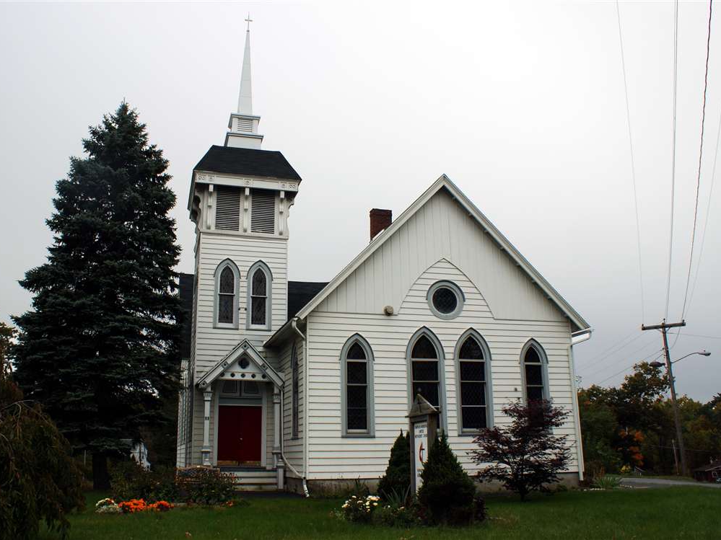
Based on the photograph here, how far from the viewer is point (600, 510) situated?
13.5m

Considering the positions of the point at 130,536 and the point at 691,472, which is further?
the point at 691,472

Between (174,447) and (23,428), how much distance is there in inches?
1375

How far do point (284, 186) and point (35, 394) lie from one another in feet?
33.6

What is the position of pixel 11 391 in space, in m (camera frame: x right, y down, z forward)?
(-4.68, 1.63, 9.25)

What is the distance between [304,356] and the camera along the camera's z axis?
18.7 metres

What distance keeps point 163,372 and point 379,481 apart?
9.12 meters

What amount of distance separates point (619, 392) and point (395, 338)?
4982 centimetres

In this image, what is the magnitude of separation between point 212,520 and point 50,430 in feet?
14.9

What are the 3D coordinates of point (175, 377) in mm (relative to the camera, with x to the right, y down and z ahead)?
(-5789, 3356, 21516)

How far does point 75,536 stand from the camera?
34.1ft

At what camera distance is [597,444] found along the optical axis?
127ft

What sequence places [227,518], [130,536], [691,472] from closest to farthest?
[130,536]
[227,518]
[691,472]

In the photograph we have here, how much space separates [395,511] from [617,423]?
164ft

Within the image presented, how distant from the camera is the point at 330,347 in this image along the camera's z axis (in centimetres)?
1903

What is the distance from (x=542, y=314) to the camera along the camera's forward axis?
831 inches

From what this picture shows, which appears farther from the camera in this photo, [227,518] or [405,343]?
[405,343]

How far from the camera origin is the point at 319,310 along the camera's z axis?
756 inches

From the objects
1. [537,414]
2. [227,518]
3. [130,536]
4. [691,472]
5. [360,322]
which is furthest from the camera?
[691,472]

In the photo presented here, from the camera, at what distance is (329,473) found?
18.2 meters

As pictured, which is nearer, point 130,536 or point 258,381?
point 130,536

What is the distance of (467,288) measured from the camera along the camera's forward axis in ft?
67.7

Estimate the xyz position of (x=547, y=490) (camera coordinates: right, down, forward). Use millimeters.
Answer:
(4597, 5432, 16981)
